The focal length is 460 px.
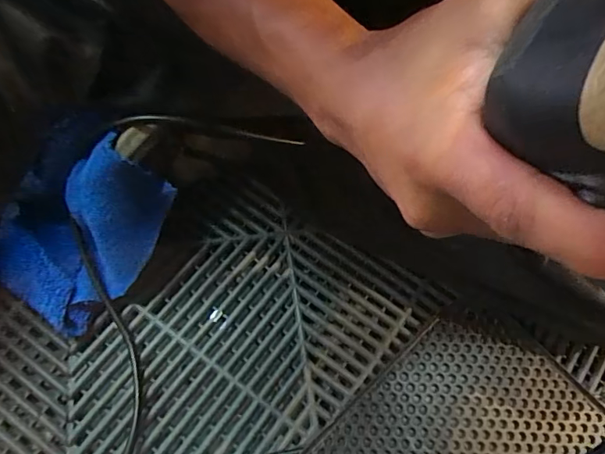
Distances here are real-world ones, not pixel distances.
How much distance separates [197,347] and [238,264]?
3.41 inches

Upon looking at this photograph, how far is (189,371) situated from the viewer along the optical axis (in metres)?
0.400

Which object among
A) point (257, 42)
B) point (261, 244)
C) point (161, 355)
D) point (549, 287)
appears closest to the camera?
point (257, 42)

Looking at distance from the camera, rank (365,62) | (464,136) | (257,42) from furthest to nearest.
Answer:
(257,42), (365,62), (464,136)

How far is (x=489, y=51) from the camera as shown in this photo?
164 mm

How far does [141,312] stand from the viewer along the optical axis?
1.368 ft

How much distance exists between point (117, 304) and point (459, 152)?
13.72 inches

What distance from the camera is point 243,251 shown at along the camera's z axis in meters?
0.455

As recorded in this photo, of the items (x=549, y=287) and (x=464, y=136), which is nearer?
(x=464, y=136)

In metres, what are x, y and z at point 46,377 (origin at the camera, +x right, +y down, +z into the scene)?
(-0.216, 0.128, 0.398)

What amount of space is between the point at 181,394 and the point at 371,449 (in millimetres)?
168

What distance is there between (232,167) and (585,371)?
1.273 feet

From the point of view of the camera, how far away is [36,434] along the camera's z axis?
0.384m

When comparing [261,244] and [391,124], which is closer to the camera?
[391,124]

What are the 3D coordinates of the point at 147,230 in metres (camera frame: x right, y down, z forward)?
(-0.127, 0.004, 0.395)

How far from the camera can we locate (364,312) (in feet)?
1.431

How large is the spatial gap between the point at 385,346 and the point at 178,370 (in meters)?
0.184

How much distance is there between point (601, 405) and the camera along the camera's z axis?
389mm

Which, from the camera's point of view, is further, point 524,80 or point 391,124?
point 391,124

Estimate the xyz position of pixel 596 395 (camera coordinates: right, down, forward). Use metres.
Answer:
(0.274, 0.156, 0.400)

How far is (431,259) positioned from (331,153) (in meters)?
0.135

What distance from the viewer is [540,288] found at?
0.368 metres

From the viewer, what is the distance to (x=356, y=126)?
0.209m
